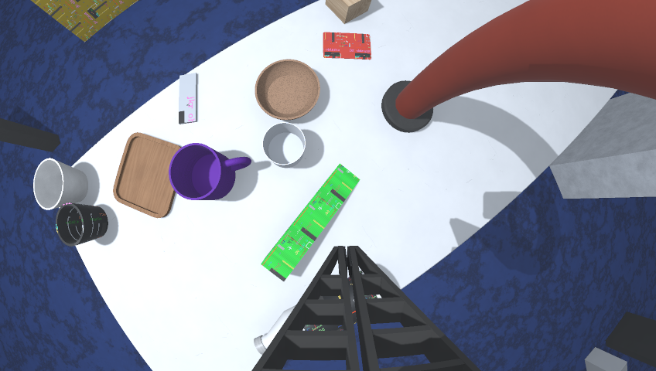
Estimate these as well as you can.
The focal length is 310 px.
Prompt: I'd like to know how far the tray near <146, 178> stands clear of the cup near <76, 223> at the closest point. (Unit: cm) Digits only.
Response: 4.0

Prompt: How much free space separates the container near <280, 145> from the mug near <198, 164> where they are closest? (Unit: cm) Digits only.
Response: 2.3

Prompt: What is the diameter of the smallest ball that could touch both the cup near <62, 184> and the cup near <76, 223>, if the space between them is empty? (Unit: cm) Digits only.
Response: 0.6

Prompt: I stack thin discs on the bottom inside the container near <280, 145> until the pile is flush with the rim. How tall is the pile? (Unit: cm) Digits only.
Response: 5.6

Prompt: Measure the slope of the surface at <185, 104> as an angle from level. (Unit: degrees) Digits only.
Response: 0

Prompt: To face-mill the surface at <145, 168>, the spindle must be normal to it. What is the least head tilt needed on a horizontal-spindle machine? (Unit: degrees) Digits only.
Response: 90

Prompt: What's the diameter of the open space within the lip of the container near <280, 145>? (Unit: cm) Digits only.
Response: 6.0

